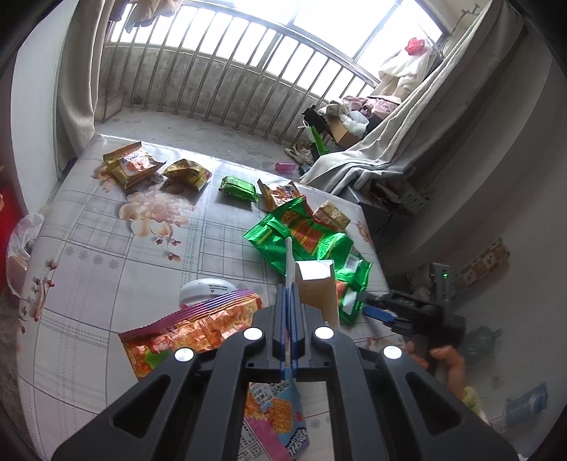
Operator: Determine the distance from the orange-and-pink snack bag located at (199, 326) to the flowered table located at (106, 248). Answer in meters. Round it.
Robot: I'd say 0.18 meters.
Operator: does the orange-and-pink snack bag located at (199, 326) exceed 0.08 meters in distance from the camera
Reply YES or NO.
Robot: YES
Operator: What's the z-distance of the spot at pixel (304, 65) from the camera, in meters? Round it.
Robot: Around 1.41 meters.
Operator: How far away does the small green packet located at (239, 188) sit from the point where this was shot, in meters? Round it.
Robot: Depth: 0.39 meters.
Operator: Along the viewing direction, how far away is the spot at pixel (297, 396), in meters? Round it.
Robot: 0.18 meters, roughly.
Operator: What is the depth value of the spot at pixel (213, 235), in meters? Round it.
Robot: 0.32 meters from the camera.
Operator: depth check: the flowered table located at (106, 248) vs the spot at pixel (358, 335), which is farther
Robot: The spot at pixel (358, 335) is the farther one.
